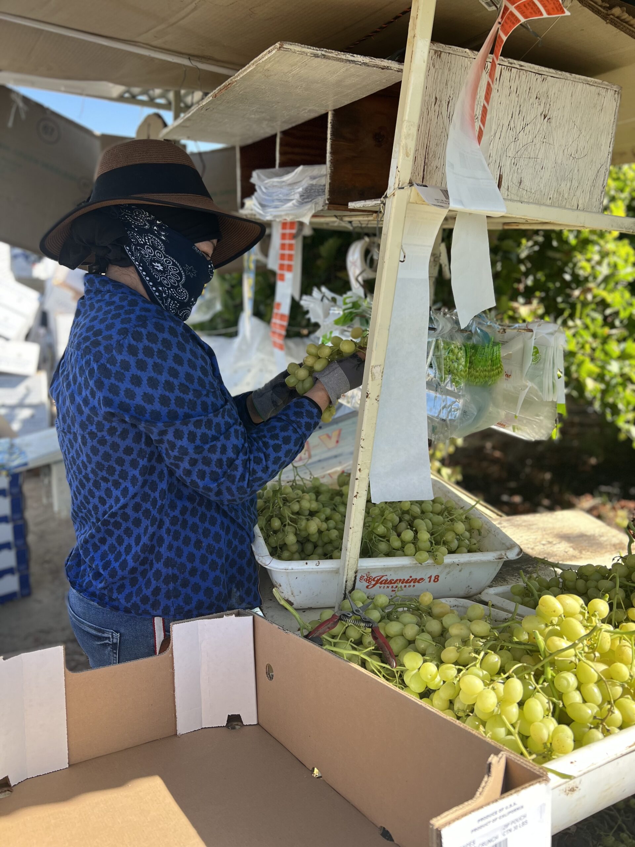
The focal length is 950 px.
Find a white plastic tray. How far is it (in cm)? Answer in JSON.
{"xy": [393, 571], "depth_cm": 173.0}
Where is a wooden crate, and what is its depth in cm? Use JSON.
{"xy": [522, 135], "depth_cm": 161.9}
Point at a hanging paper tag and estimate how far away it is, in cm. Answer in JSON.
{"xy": [405, 371], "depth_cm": 156.9}
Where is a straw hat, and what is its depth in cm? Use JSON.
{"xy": [158, 189], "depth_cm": 161.4}
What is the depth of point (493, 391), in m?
1.790
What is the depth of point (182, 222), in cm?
164.9
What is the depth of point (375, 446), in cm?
157.8
